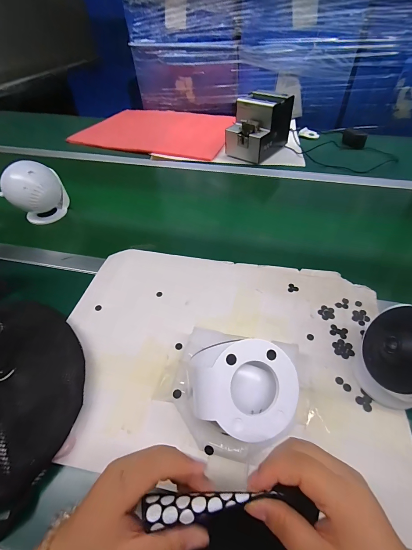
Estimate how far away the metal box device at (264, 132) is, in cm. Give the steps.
Endpoints: (259, 91), (259, 164)
Real size ~ 22.6 cm
Size in the image = 164 - 91 = 73 px
Focal length ~ 260 px
Depth = focal length * real size / size in the image = 260 * 22.6 / 73 = 80.5 cm
